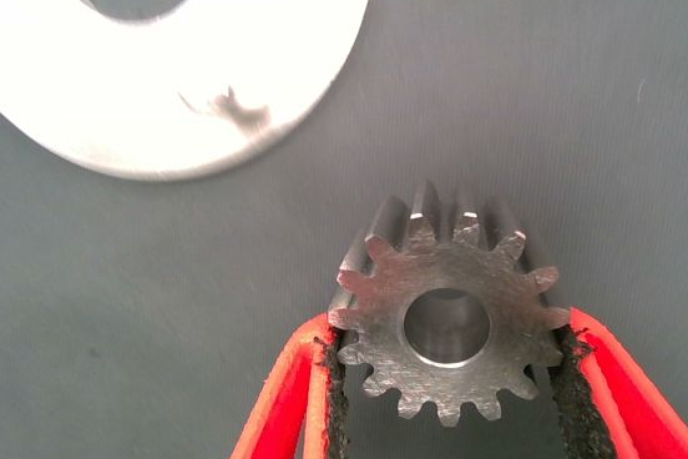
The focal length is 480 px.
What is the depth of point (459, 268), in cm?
7.9
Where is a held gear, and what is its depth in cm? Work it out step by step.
Position in the image: (445, 317)
Endpoints: (375, 220), (505, 388)
Size in pixels = √((505 - 375)² + (388 - 220)²) = 212 px
Actual size ≈ 3.8 cm
Depth = focal length × actual size / size in pixels = 480 × 3.8 / 212 = 8.6 cm
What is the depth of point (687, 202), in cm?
13.5
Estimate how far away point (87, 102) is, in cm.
14.1
